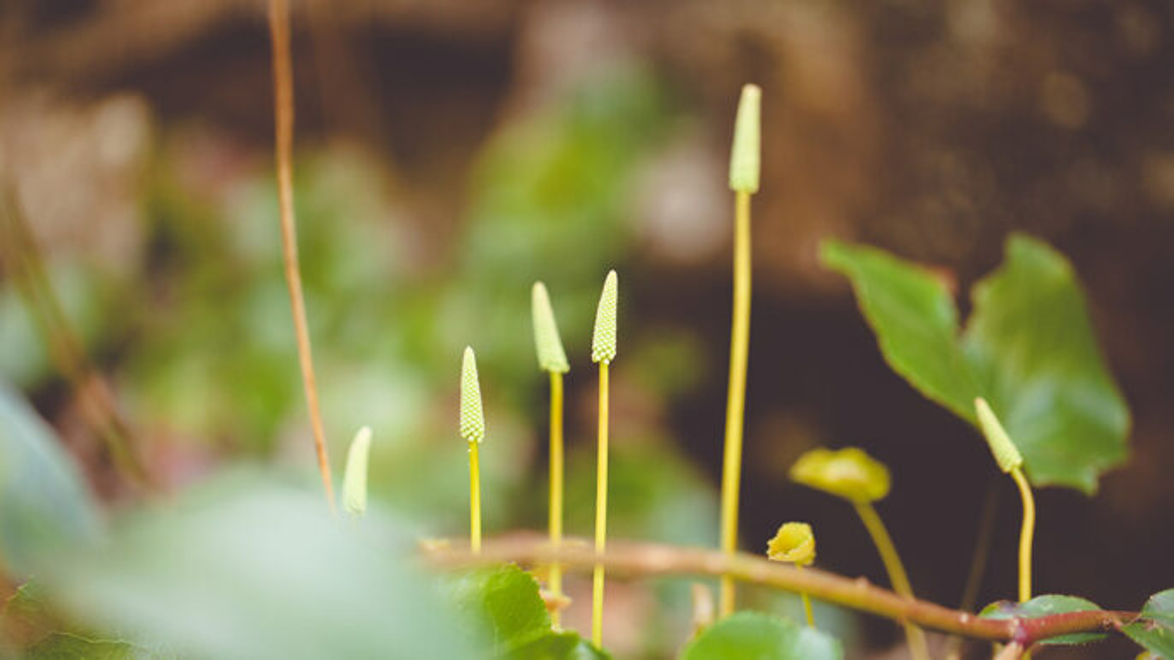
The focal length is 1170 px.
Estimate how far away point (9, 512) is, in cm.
14.0
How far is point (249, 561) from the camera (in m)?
0.10
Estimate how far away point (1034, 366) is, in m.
0.22
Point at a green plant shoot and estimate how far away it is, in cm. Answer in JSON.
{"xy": [740, 317], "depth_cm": 18.4}
